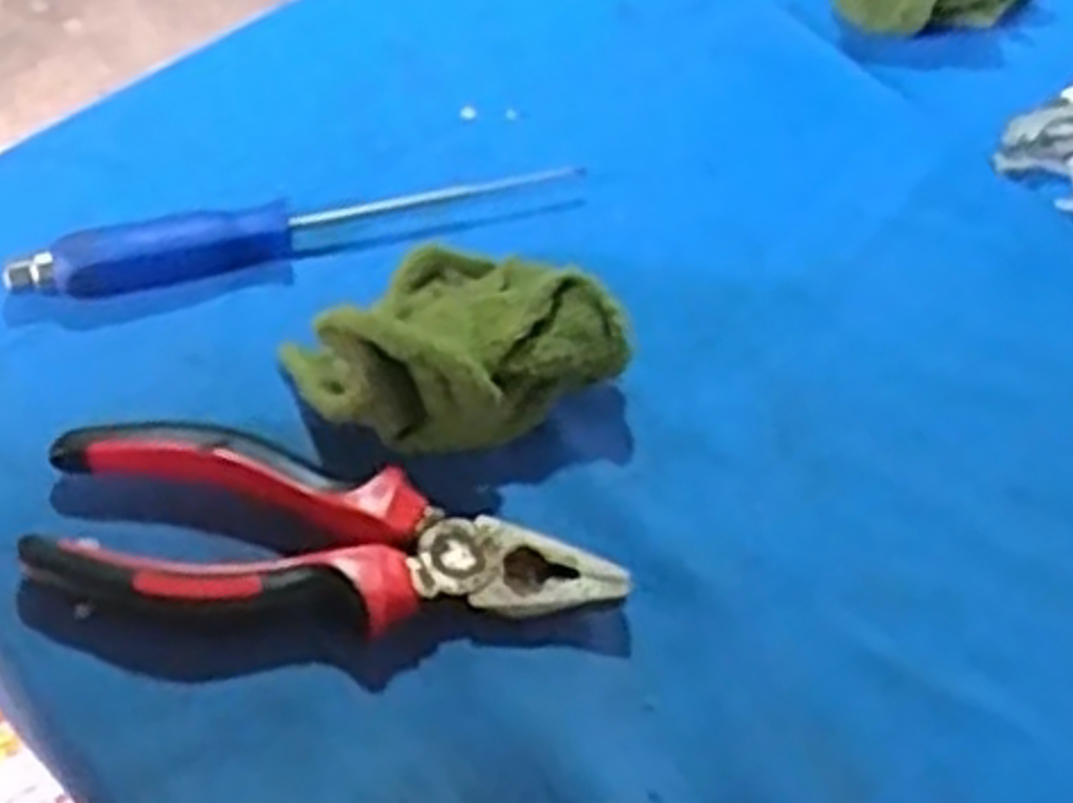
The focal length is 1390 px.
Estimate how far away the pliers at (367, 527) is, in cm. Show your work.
Edge pixels: (26, 534), (628, 596)
Real span across the view ≈ 16.6 cm
Span in the image = √((628 - 26)² + (596 - 534)²) = 605 px
Depth = focal length × real span / span in the image = 1390 × 16.6 / 605 = 38.1 cm
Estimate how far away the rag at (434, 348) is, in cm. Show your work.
Edge pixels: (278, 350), (632, 348)
Real span across the view ≈ 10.5 cm
Span in the image = √((632 - 278)² + (350 - 348)²) = 354 px
Depth = focal length × real span / span in the image = 1390 × 10.5 / 354 = 41.2 cm
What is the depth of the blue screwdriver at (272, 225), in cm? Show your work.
Edge pixels: (5, 269), (584, 170)
Real span across the view ≈ 19.4 cm
Span in the image = √((584 - 5)² + (269 - 170)²) = 587 px
Depth = focal length × real span / span in the image = 1390 × 19.4 / 587 = 45.9 cm
